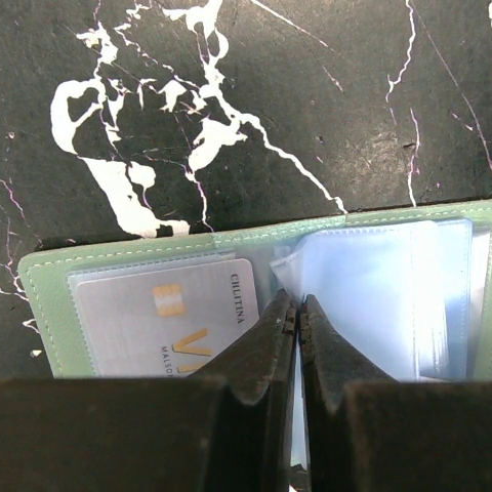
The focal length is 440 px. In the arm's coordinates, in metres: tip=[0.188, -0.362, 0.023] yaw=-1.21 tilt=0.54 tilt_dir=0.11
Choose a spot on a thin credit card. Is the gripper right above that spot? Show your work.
Thin credit card: at (162, 318)
Spot straight below the gripper: (294, 295)
Gap right in the image ~ -0.044 m
Gap up in the image ~ -0.005 m
Image right, in the arm's axes = (cos(yaw), sin(yaw)) = (cos(-1.21), sin(-1.21)) = (0.353, -0.936)
Image up, in the arm's axes = (-sin(yaw), cos(yaw)) = (0.936, 0.353)
Move = gap right * image right + gap up * image up = -0.044 * (0.353, -0.936) + (-0.005) * (0.936, 0.353) = (-0.020, 0.039) m
Goal = tip + move = (0.188, -0.362) + (-0.020, 0.039) = (0.168, -0.323) m
Distance to move = sqrt((-0.020)**2 + 0.039**2) = 0.044 m
Lined up (within 0.02 m)? 0.044 >= 0.02, so no
